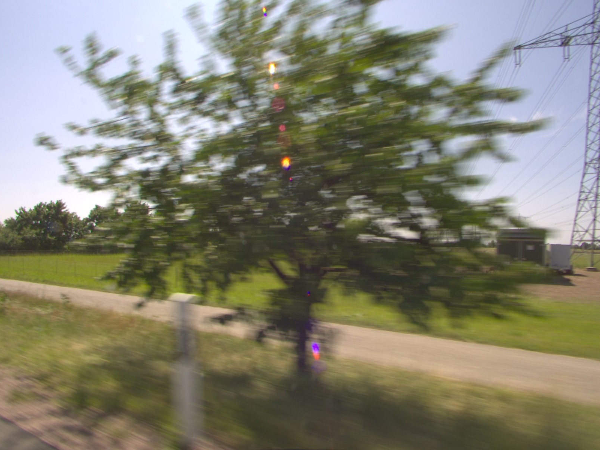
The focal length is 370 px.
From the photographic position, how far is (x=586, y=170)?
39653 millimetres

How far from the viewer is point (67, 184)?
16.0 feet

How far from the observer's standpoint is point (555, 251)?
3167 centimetres

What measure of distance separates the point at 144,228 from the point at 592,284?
29.7 meters

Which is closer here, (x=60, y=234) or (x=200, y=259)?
(x=200, y=259)

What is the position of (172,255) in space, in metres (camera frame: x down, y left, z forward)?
(0.48, 2.06, 5.93)

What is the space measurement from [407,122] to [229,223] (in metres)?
3.04

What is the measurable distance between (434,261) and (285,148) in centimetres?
256

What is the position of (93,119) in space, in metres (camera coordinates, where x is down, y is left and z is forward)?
(-1.22, 2.49, 4.44)

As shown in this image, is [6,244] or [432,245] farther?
[6,244]

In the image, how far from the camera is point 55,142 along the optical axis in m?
4.13

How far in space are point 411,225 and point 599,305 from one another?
14880 millimetres

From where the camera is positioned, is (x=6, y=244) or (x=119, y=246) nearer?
(x=119, y=246)

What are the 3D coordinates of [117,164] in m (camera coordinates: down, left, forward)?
(-0.75, 2.37, 4.79)

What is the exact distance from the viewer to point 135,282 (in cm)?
605

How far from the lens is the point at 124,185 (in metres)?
5.47

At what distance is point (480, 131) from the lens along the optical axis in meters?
4.72

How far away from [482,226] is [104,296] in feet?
52.0

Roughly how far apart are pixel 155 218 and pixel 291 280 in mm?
2919

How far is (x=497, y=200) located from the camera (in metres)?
5.38

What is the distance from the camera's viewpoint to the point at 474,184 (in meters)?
4.14

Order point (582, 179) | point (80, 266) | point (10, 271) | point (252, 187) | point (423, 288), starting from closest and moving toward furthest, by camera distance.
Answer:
point (423, 288) → point (252, 187) → point (10, 271) → point (80, 266) → point (582, 179)

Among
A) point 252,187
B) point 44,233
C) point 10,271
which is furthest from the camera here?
point 44,233
